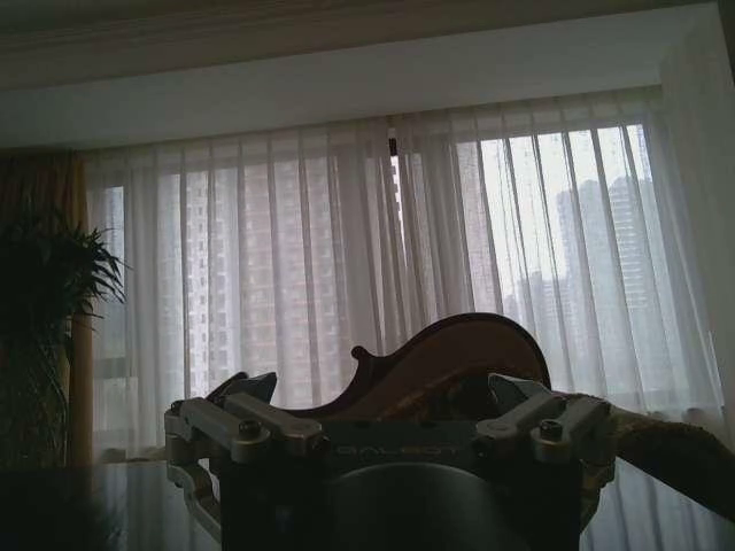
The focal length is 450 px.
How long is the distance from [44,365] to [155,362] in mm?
719

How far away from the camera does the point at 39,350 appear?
2.01 meters

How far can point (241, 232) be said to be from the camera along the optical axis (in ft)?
9.03

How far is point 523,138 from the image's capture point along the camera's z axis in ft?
8.91

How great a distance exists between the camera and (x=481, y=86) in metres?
2.36

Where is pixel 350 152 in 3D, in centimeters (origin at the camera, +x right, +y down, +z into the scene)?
(-7.6, -78.4, 277.4)

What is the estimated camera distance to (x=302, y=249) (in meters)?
2.71

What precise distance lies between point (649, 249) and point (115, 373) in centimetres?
324.7

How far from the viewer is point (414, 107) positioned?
2563 millimetres

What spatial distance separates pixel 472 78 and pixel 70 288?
2.19m

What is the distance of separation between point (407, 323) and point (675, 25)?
1858mm

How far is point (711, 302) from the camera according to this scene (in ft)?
6.51

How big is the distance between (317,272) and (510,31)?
5.135 ft

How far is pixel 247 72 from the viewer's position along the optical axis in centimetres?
204.3

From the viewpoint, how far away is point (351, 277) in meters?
2.67

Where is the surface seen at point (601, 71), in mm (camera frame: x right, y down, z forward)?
(1218, -1064, 2283)

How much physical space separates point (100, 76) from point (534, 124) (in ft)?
7.65

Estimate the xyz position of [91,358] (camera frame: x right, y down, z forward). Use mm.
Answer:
(-1634, 479, 2682)
